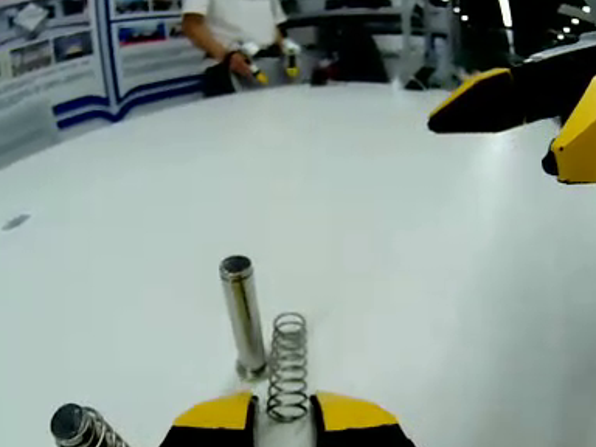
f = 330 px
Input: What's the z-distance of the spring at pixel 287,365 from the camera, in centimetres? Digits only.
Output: 13.8
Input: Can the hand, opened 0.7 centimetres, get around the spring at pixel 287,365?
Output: No
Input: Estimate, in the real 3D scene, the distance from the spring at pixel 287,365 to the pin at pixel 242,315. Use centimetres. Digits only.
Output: 3.8
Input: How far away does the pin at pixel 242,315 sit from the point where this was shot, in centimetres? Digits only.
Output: 11.9
